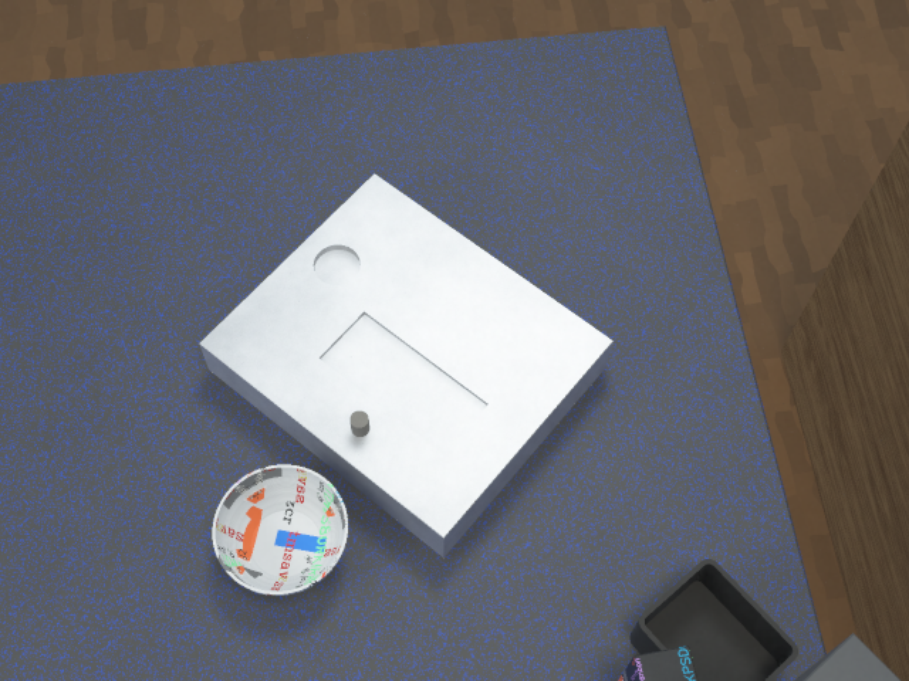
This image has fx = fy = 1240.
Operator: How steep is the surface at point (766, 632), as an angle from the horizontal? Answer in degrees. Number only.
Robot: 89
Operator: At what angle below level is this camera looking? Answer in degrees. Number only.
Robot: 63
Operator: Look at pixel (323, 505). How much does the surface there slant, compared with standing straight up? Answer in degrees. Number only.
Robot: 36
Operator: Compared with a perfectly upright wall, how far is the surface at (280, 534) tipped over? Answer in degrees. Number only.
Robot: 90
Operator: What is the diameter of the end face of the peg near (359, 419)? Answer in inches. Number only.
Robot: 0.5
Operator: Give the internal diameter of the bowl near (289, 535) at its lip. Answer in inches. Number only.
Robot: 3.2
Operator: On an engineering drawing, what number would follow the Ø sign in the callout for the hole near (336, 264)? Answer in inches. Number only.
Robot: 1.3
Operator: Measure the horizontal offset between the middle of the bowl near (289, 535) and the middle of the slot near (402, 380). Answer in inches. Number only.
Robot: 4.9
